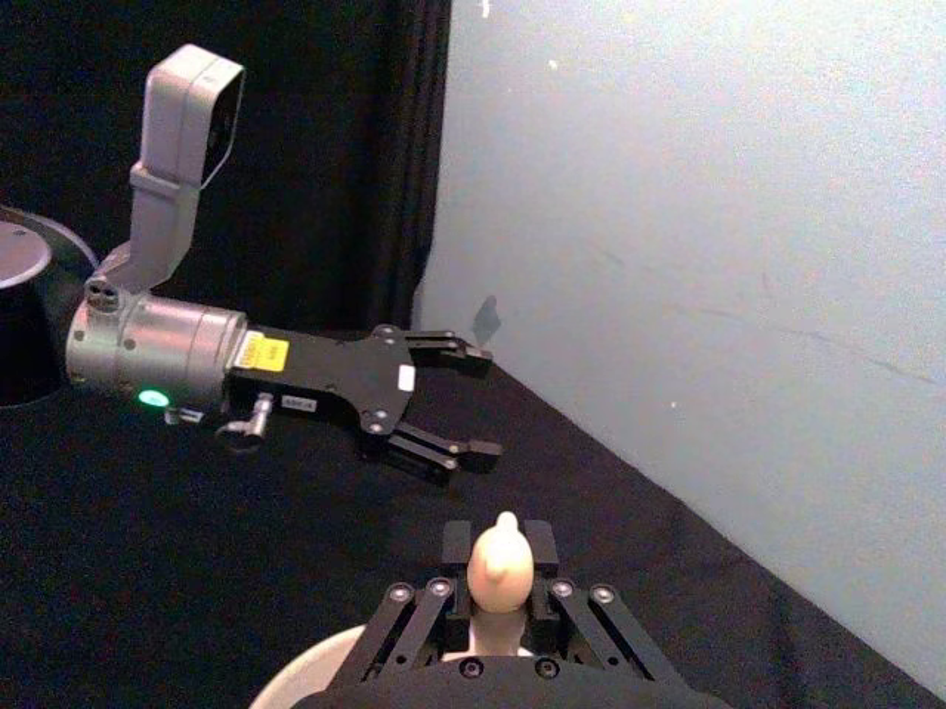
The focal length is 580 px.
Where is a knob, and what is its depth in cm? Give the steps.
Pixel: (501, 564)
Edge pixels: (469, 562), (532, 562)
Size in the image = 532 - 469 = 63 px
Physical size ≈ 1.5 cm
Depth = focal length × physical size / size in the image = 580 × 1.5 / 63 = 13.8 cm
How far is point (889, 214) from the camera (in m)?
0.369
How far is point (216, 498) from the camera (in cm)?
41.3
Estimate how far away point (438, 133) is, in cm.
89.4
